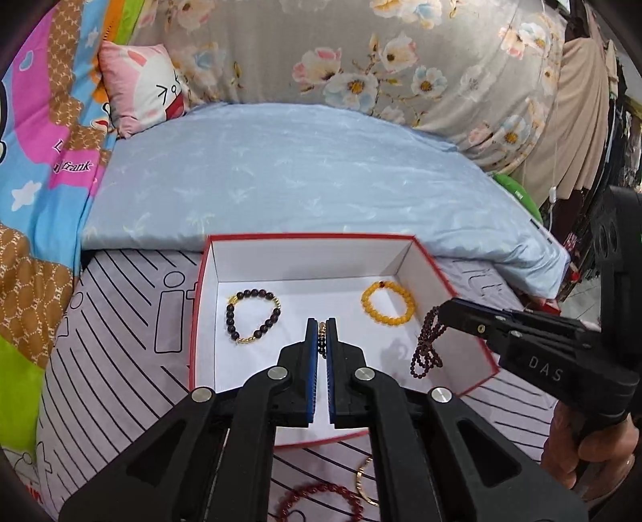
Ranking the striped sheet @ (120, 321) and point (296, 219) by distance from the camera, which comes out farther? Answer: point (296, 219)
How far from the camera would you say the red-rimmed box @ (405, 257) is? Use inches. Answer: 11.6
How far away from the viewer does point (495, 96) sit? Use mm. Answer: 724
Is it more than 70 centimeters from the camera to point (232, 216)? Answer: Nope.
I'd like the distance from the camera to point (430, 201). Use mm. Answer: 457
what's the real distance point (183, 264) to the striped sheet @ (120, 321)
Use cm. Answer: 10.4
